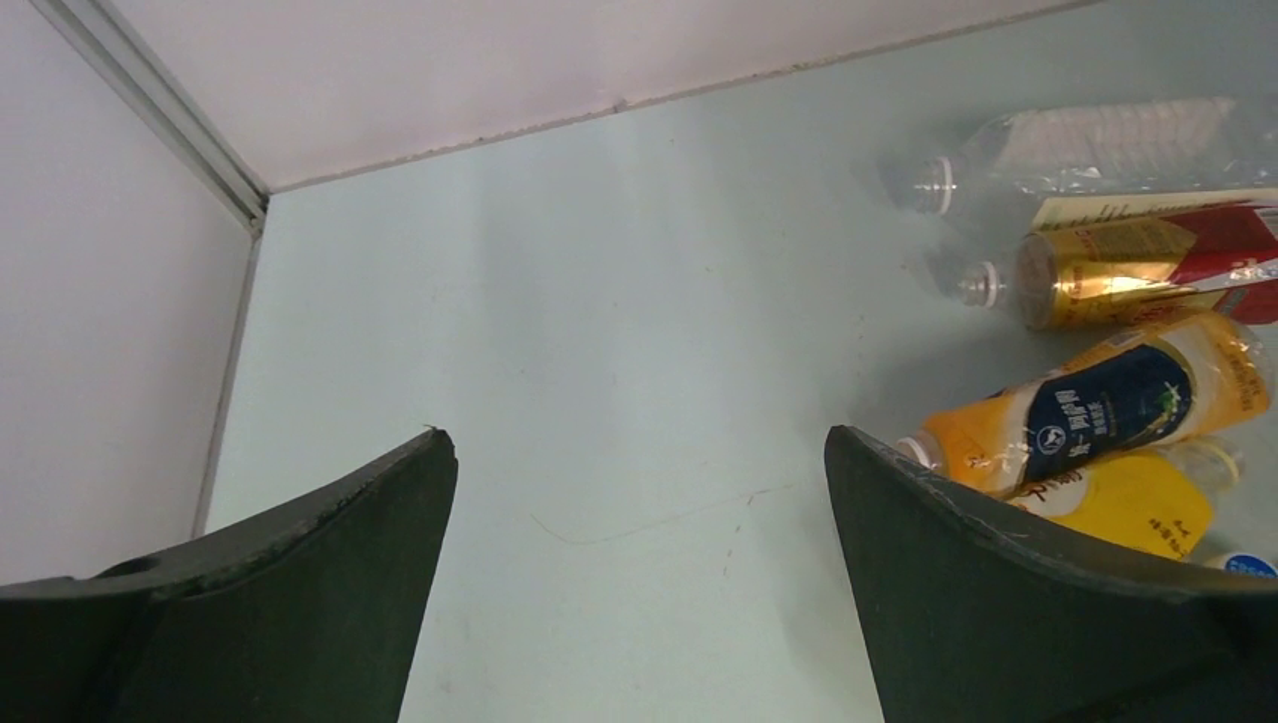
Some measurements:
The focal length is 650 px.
At a 10 centimeters opening, is the dark-blue label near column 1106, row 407 too wide for the gripper fingers?
nope
What 3D move in camera directions (left/right, up/down, forward/back) takes the dark-blue label near column 1106, row 407 to the position of the yellow bottle near column 1173, row 380? [cm] Use signs: + is right and up and forward.
[3.8, 1.4, 0.3]
